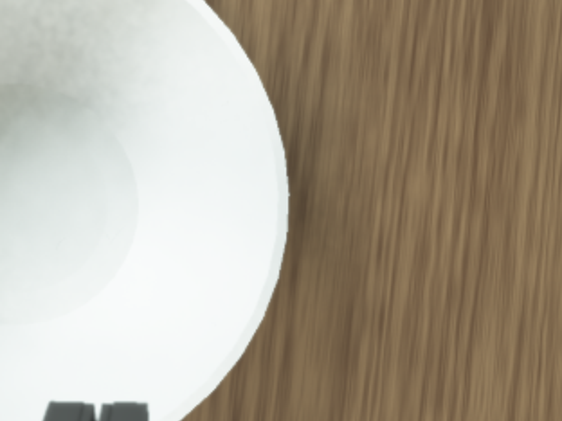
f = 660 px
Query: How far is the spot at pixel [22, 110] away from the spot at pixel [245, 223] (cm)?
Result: As the crow flies, the spot at pixel [22, 110] to the spot at pixel [245, 223] is 7 cm.
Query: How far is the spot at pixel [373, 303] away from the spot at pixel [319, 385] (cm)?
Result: As the crow flies, the spot at pixel [373, 303] to the spot at pixel [319, 385] is 3 cm.
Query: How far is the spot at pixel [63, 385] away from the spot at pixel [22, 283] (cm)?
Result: As the crow flies, the spot at pixel [63, 385] to the spot at pixel [22, 283] is 3 cm.
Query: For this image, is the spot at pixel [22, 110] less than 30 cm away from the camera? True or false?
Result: True.
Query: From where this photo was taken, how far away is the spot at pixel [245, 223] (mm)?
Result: The spot at pixel [245, 223] lies at roughly 177 mm from the camera.
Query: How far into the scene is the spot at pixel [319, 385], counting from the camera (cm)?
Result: The spot at pixel [319, 385] sits 22 cm from the camera.
